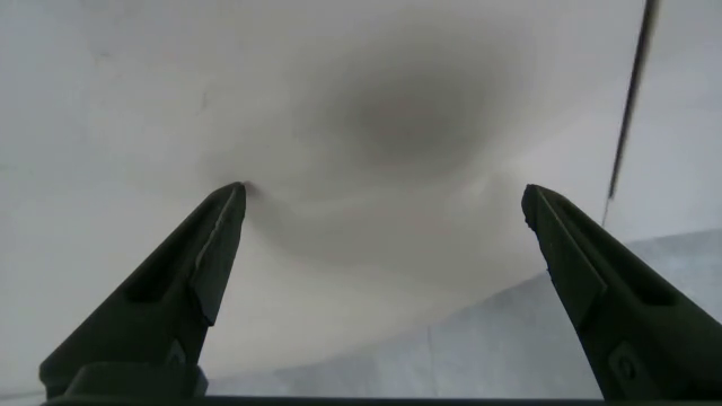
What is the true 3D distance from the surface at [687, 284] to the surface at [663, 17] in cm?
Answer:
51.3 cm
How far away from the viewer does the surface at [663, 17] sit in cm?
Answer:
13.6 cm
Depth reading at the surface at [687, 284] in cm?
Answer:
49.0 cm
